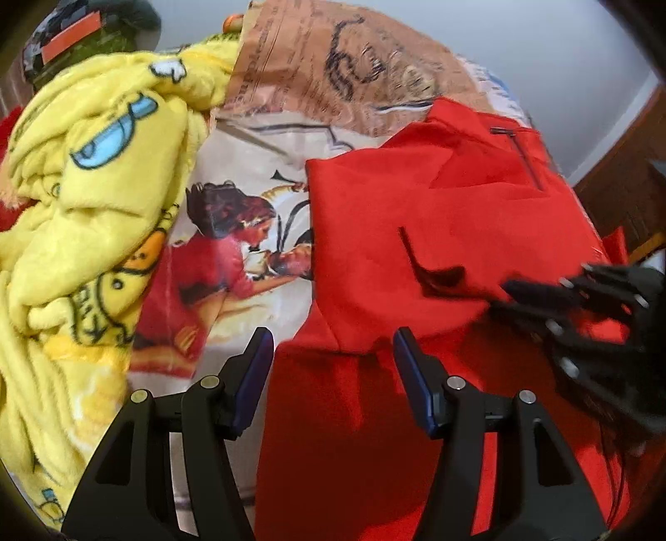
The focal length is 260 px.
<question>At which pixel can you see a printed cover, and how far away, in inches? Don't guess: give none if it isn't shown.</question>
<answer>(354, 71), 11 inches</answer>
